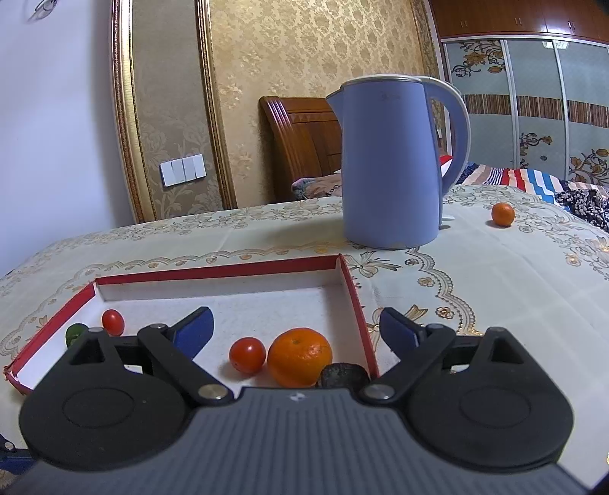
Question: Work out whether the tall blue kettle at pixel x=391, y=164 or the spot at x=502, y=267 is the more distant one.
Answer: tall blue kettle at pixel x=391, y=164

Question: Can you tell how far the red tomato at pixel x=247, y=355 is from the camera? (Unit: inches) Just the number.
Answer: 7.3

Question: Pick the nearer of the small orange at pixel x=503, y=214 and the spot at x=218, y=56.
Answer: small orange at pixel x=503, y=214

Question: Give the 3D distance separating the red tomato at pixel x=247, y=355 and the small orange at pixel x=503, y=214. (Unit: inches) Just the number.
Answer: 16.8

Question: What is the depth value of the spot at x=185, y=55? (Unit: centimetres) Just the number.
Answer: 87.1

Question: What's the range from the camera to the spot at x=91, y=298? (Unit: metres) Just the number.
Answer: 0.288

